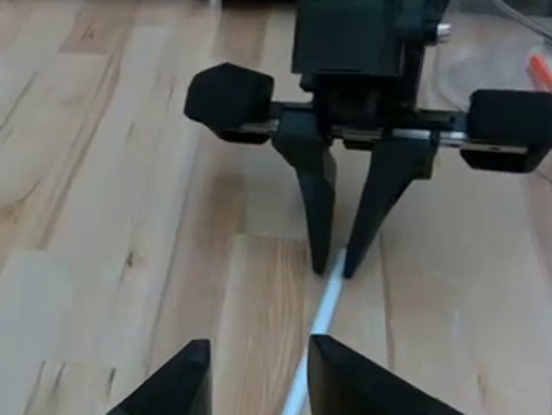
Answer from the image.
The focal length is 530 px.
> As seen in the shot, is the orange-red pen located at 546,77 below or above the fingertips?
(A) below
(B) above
(B)
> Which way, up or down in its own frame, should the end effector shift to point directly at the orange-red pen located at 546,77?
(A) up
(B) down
(A)
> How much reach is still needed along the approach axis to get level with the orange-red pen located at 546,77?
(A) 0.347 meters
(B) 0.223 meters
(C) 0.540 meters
(A)
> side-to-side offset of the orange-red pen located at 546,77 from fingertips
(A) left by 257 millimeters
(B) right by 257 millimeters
(B)
